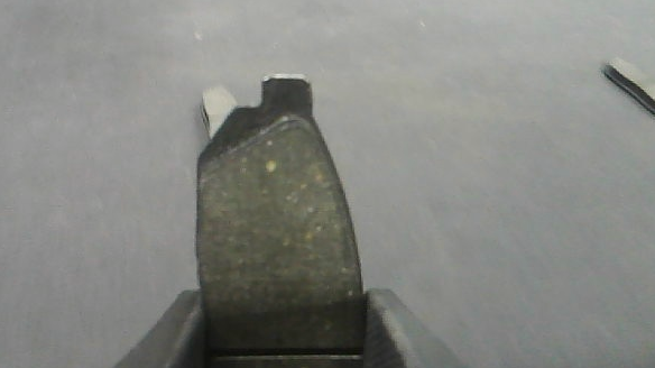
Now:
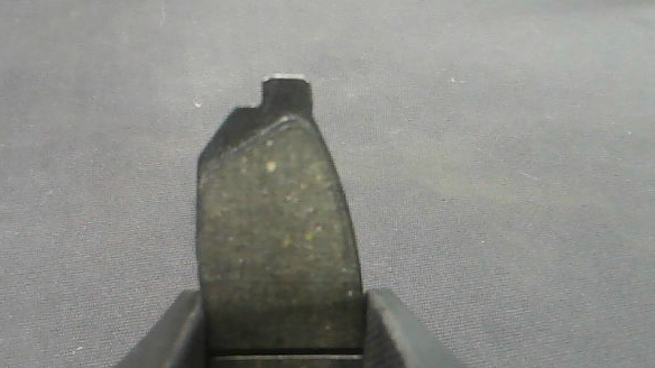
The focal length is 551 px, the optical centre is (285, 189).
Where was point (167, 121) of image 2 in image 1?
[172, 49]
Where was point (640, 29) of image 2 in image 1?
out of view
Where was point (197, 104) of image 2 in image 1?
[198, 37]
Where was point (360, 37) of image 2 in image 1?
out of view
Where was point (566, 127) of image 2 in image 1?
[517, 62]
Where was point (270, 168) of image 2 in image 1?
moved
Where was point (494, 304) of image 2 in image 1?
[437, 186]
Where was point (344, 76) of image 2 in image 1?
[327, 19]
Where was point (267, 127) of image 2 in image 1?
moved
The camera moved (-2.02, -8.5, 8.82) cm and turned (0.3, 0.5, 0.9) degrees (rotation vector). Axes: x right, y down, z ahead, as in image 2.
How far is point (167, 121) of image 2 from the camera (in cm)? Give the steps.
Match in image 1: (172, 49)
Lens distortion: small
Without the rotation = (172, 49) rotated by (-0.3, -0.5, -0.9) degrees = (165, 54)
Shift in y = 54 - 121 = -67 px
Pixels from centre = 54 - 189 = -135 px
Depth = (focal length × move down - pixels from centre × move ahead) / shift = (551 × (-8.5) - (-135) × 8.82) / (-67) = (-4683.5 - (-1190.7)) / (-67) = -3492.8 / (-67) = 52.1 cm
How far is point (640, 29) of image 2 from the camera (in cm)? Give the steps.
Match in image 1: out of view, so can't triangulate
Depth by eye ≈ 70.7 cm
